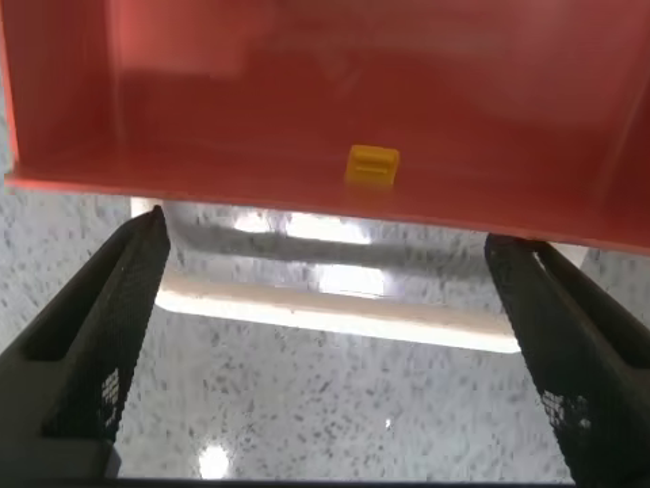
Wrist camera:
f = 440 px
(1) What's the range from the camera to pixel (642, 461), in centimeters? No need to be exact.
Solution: 7 cm, roughly.
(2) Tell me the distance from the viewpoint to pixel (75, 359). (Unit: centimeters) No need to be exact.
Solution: About 7 cm.
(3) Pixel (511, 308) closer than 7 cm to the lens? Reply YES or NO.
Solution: NO.
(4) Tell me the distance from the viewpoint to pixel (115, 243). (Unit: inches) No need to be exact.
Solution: That's 4 in.
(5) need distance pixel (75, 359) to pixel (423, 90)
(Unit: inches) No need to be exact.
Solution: 5 in or so.
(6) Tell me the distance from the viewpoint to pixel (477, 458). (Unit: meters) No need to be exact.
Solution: About 0.23 m.
